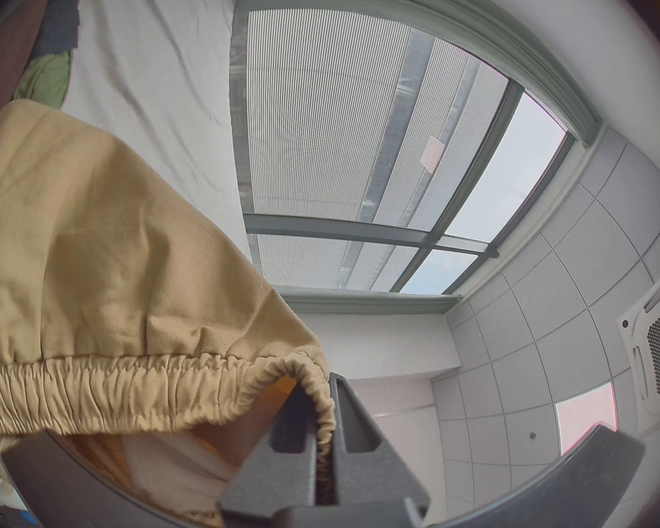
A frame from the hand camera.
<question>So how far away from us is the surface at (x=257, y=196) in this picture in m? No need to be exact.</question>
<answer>1.4 m</answer>
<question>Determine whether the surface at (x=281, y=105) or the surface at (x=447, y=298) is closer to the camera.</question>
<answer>the surface at (x=281, y=105)</answer>
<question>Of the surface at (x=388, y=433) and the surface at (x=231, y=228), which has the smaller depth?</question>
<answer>the surface at (x=231, y=228)</answer>
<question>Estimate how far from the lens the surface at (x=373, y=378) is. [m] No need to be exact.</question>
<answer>2.1 m</answer>
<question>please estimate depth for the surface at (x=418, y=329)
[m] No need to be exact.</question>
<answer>2.5 m</answer>
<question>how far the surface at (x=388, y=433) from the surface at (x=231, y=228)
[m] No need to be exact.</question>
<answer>3.1 m</answer>
